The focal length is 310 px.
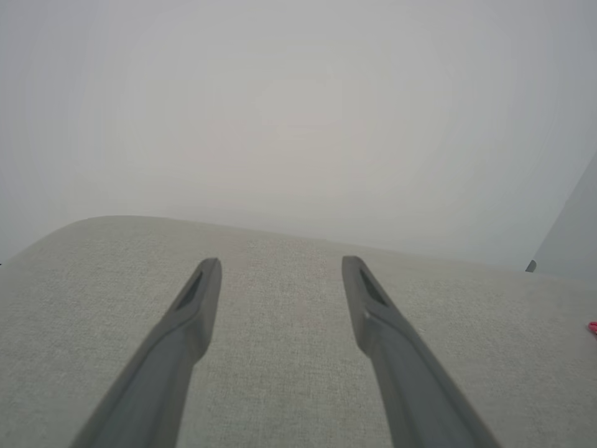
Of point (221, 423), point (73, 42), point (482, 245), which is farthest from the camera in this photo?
point (482, 245)

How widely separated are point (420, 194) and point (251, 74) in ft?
1.182

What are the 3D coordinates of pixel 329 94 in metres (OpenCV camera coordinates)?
(0.050, -0.206, 0.479)

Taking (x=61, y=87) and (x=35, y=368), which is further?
(x=61, y=87)

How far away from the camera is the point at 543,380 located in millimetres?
227

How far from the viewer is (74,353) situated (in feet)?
0.692

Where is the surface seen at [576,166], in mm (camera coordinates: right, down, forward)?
(488, -101, 531)

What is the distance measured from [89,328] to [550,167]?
70.1 cm

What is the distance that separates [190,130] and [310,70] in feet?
0.744

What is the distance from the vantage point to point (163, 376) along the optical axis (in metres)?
0.063

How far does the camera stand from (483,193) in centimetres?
56.0

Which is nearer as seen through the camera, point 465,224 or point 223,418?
point 223,418

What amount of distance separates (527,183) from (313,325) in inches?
20.55

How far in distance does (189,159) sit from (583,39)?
0.652 metres

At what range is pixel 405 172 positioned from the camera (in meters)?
0.543

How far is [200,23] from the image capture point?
1.417 feet

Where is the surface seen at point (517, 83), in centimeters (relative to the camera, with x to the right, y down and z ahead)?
(34.0, -21.8, 46.7)

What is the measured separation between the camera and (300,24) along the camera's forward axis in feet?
1.395

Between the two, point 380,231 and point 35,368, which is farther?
point 380,231

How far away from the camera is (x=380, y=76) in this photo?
46.1 centimetres

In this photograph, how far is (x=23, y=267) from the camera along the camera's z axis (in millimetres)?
285

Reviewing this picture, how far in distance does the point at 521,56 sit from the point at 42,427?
0.671m

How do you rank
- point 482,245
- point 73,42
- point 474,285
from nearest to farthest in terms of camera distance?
1. point 474,285
2. point 73,42
3. point 482,245
